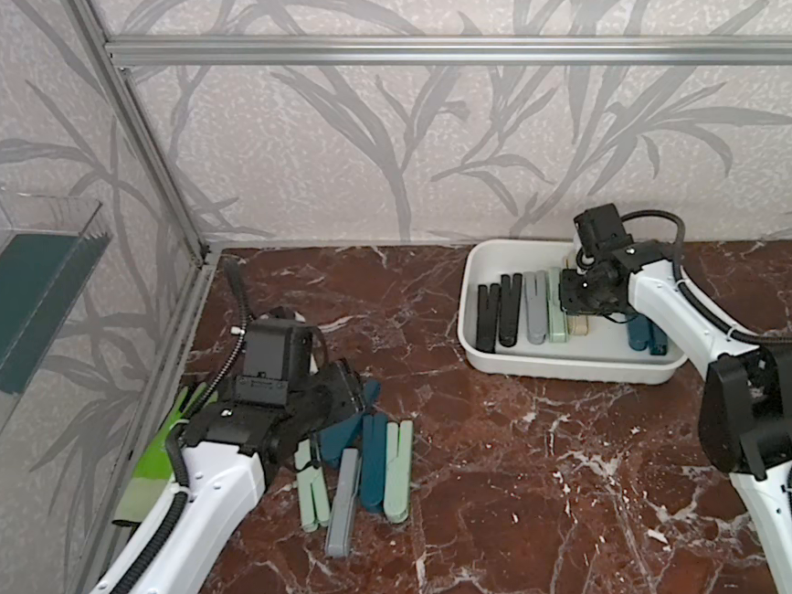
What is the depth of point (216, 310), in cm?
115.1
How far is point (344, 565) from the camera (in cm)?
86.7
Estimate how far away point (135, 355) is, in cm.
108.2
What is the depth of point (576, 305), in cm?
99.9
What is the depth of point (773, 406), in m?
0.696
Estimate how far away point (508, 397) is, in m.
1.026
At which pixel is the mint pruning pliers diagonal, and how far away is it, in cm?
(558, 325), 107.8 cm
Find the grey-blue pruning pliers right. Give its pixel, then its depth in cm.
(536, 287), 113.7 cm
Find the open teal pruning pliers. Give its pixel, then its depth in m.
(369, 429), 0.968 m
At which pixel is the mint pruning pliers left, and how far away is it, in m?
(314, 514), 0.888 m
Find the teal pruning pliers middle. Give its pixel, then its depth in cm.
(375, 427), 96.9 cm
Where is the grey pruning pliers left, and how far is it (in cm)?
(339, 535), 86.5 cm
